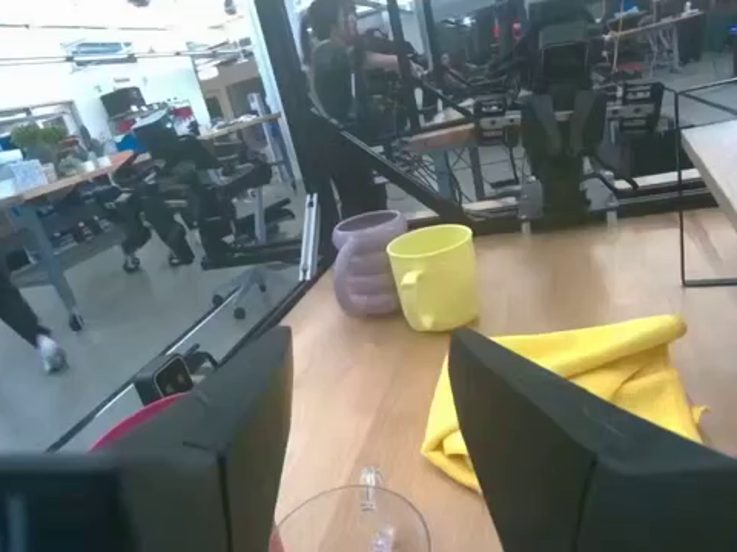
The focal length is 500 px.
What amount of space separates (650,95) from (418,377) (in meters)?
0.38

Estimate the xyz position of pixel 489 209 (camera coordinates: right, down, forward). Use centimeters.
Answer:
(18.9, -10.6, 80.2)

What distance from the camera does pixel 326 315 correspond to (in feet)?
2.06

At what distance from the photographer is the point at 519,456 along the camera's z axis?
3.03 inches

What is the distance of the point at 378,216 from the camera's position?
1.975ft

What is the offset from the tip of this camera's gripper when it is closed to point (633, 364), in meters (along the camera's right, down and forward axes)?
(0.187, 0.044, 0.259)

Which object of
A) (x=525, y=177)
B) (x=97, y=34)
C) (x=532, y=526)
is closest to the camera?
(x=532, y=526)

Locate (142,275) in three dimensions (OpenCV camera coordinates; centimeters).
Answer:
(-177.4, -0.6, 375.6)

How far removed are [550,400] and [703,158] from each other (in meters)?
0.36

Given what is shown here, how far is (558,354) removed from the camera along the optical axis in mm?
383

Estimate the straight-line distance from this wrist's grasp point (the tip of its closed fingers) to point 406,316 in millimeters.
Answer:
462

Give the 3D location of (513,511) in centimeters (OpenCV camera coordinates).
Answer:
(2.3, 3.7, 7.9)

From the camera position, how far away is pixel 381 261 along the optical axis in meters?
0.55

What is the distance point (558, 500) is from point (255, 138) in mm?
3759

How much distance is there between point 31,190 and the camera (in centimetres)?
265.5

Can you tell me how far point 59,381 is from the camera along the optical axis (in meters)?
2.37

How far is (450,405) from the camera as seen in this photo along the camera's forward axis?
370mm

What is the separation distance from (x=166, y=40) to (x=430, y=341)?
471.1 cm

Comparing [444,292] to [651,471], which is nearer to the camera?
[651,471]

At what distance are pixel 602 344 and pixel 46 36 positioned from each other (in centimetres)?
493.5

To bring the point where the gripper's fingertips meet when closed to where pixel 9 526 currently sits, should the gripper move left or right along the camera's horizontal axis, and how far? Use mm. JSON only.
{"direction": "left", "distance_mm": 28}

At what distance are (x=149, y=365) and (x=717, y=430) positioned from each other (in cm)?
45.6

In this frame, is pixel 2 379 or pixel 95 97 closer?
pixel 2 379

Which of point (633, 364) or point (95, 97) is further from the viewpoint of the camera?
point (95, 97)

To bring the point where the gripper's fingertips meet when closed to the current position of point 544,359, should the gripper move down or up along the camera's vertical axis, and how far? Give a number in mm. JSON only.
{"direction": "down", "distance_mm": 44}

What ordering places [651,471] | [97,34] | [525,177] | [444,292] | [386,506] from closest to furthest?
1. [651,471]
2. [386,506]
3. [444,292]
4. [525,177]
5. [97,34]

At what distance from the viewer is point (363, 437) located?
1.309 feet
